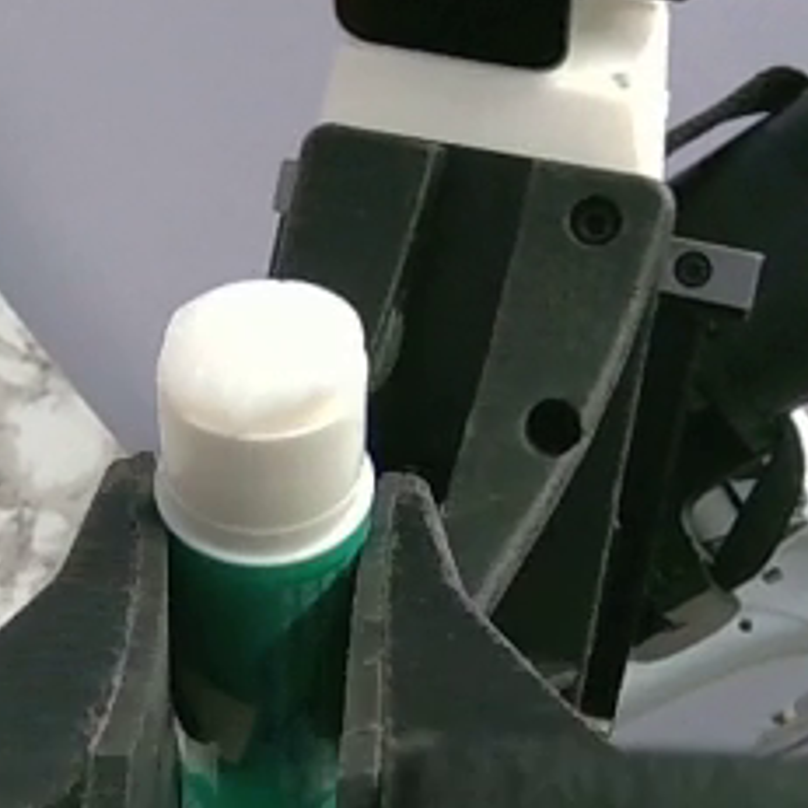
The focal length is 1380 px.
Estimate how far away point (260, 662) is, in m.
0.122
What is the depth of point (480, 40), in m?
0.222
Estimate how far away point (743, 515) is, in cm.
35.4
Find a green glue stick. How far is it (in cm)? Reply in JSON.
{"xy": [260, 365], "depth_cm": 11.0}
